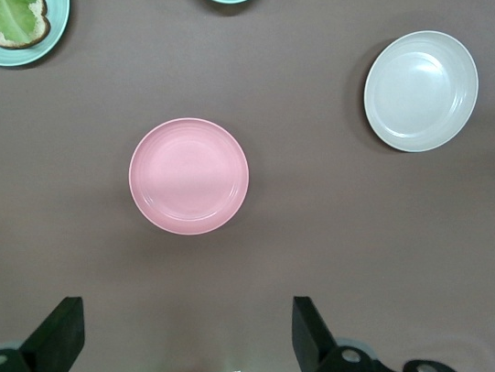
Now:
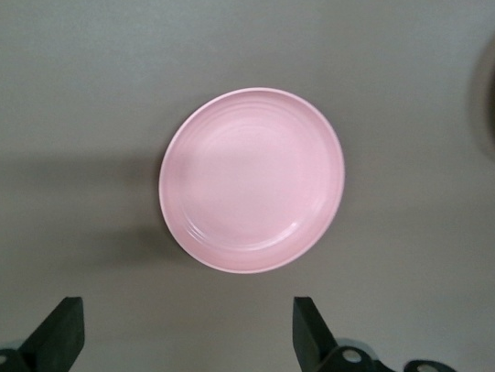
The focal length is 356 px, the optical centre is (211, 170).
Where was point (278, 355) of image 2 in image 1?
[230, 294]
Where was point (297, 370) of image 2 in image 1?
[247, 305]
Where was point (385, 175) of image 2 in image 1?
[288, 164]
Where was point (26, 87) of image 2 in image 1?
[55, 130]
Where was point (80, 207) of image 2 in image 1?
[90, 196]
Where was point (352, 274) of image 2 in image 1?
[276, 235]
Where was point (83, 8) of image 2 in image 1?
[81, 84]
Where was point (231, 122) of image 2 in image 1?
[172, 139]
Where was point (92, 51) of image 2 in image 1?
[88, 107]
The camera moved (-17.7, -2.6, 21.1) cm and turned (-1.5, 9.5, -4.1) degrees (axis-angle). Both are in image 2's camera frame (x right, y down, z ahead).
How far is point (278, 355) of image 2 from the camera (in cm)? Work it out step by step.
In image 1: (230, 294)
Lens distortion: small
With the camera's turn undone = (230, 294) rotated by (1.5, -9.5, 4.1) degrees = (162, 283)
Shift in x = 162 − 278 = -116 px
Pixels from centre = 162 − 211 = -49 px
Depth = (focal length × move right − pixels from centre × move ahead) ÷ shift = (356 × (-17.7) − (-49) × 21.1) ÷ (-116) = (-6301.2 − (-1033.9)) ÷ (-116) = -5267.3 ÷ (-116) = 45.4 cm
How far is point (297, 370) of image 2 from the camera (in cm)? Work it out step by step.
In image 1: (247, 305)
Lens distortion: small
With the camera's turn undone = (247, 305) rotated by (1.5, -9.5, 4.1) degrees = (178, 294)
Shift in x = 178 − 297 = -119 px
Pixels from centre = 178 − 211 = -33 px
Depth = (focal length × move right − pixels from centre × move ahead) ÷ shift = (356 × (-17.7) − (-33) × 21.1) ÷ (-119) = (-6301.2 − (-696.3)) ÷ (-119) = -5604.9 ÷ (-119) = 47.1 cm
